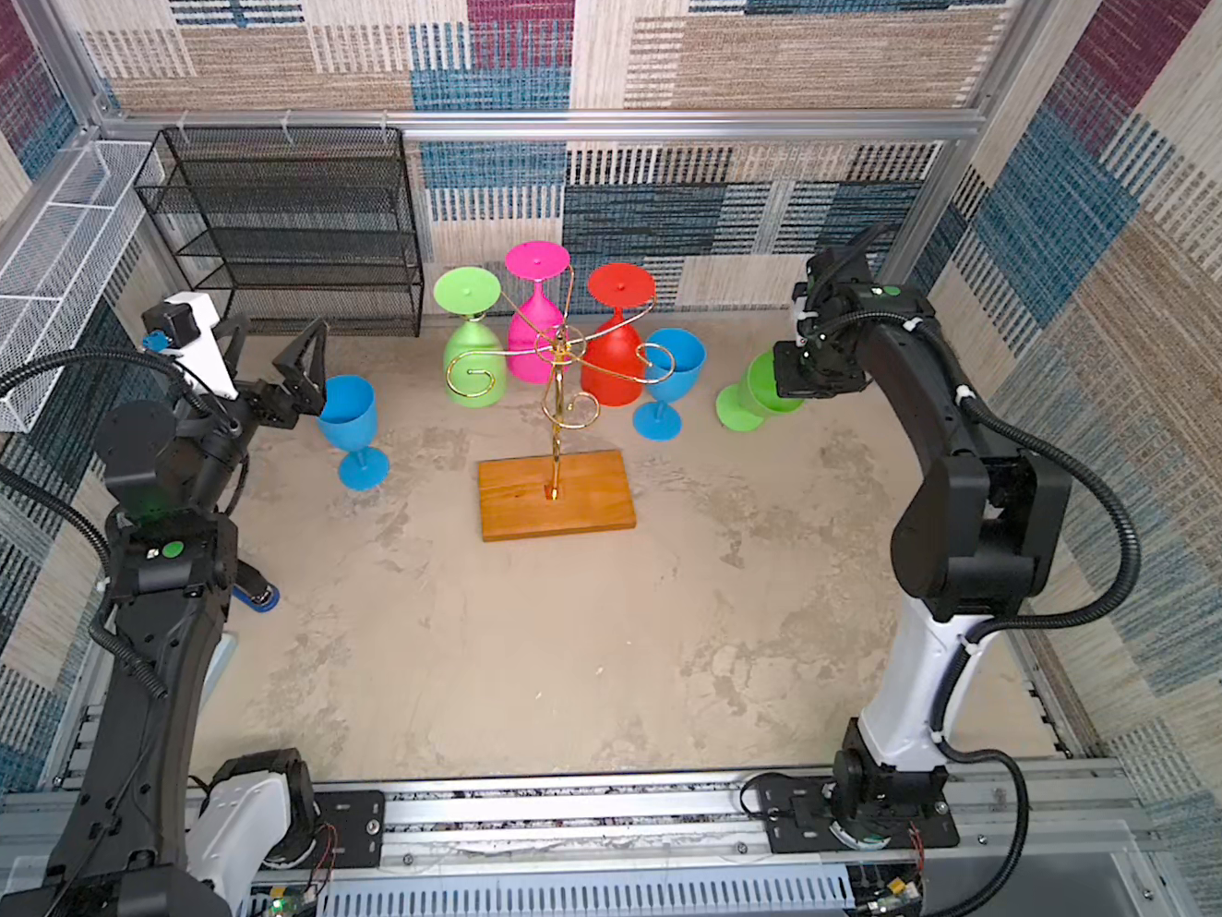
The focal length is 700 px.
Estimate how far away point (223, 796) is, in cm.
60.6
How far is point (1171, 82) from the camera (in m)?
0.69
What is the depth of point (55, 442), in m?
0.87
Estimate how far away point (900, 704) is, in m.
0.62
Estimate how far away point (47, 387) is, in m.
0.71
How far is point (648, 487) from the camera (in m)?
1.02
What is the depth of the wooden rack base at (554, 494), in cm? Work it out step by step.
Edges: (477, 502), (630, 487)
Physical size ≈ 22.0 cm
Size in pixels = √((630 - 477)² + (502 - 487)²) = 154 px
Depth = focal length · physical size / size in pixels = 700 · 22.0 / 154 = 100.0 cm
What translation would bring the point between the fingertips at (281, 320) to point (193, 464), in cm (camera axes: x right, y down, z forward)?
-2.4, 12.5, -13.4
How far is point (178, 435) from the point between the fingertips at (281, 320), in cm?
19.5
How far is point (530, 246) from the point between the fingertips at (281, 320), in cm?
31.0
